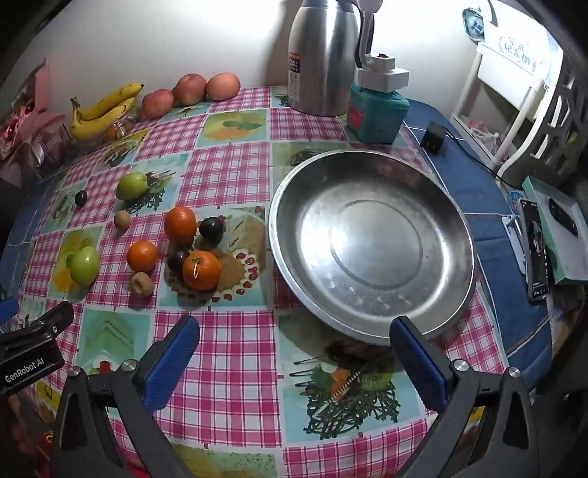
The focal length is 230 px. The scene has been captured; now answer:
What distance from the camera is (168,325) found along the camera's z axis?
187 millimetres

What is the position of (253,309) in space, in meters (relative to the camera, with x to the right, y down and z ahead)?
(-0.037, 0.052, 0.199)

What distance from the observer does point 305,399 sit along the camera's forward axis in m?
0.152

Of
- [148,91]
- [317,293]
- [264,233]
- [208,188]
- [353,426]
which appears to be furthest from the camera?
[148,91]

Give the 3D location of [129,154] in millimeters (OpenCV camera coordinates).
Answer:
(-306, -184, 309)

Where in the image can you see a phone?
(536, 246)

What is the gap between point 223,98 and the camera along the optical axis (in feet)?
1.255

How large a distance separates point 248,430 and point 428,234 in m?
0.278

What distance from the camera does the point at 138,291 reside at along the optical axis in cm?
18.3

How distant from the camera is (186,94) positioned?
1.172 ft

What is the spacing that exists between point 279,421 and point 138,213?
0.954 ft

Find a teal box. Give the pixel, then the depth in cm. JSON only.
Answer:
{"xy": [376, 114], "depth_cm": 26.6}

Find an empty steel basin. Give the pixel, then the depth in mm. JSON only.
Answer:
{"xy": [371, 242], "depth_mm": 234}

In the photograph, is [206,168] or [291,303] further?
[206,168]

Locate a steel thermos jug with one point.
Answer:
(323, 55)

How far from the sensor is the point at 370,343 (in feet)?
0.509

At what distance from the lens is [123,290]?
199mm

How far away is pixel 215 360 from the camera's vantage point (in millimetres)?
171

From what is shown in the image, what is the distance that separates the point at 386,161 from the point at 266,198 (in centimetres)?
16.1

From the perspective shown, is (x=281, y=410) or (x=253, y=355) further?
(x=253, y=355)

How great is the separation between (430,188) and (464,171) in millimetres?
171
